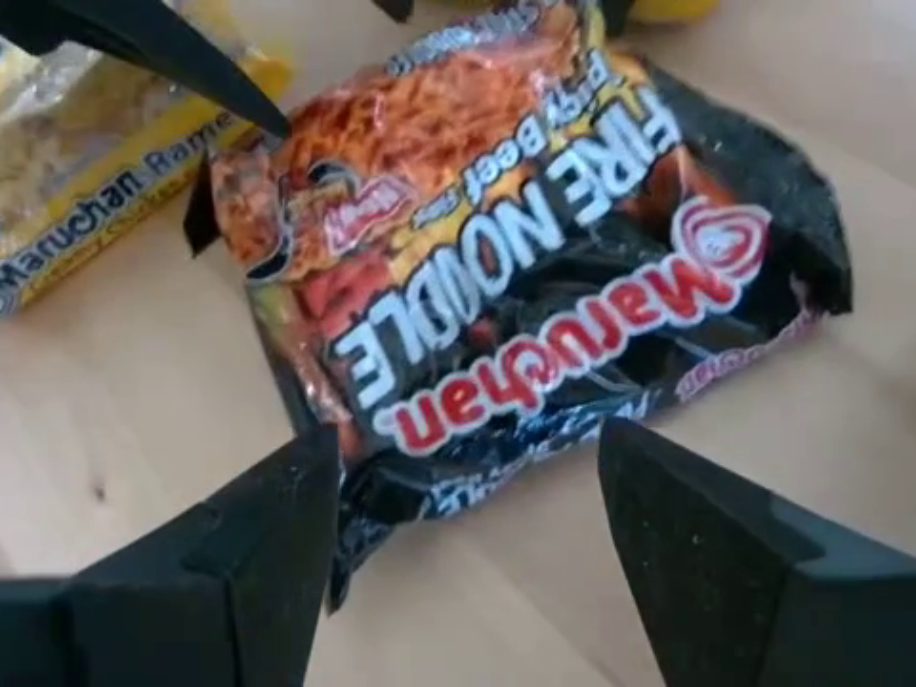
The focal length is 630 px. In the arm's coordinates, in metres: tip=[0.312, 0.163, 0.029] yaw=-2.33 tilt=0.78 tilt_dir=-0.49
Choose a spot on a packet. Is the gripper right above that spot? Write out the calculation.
Packet: pixel (535, 241)
Spot straight below the gripper: (486, 471)
Offset right in the picture ≈ 0.014 m
Offset up in the picture ≈ 0.046 m
Picture right, in the arm's axes = (cos(yaw), sin(yaw)) = (cos(-2.33), sin(-2.33)) = (-0.688, -0.725)
Picture up, in the arm's axes = (-sin(yaw), cos(yaw)) = (0.725, -0.688)
Move = offset right * picture right + offset up * picture up = 0.014 * (-0.688, -0.725) + 0.046 * (0.725, -0.688) = (0.024, -0.042) m
New position = tip + move = (0.312, 0.163) + (0.024, -0.042) = (0.336, 0.121) m
Distance to move = sqrt(0.024^2 + (-0.042)^2) = 0.048 m
Lined up (within 0.02 m)? 0.048 >= 0.02, so no
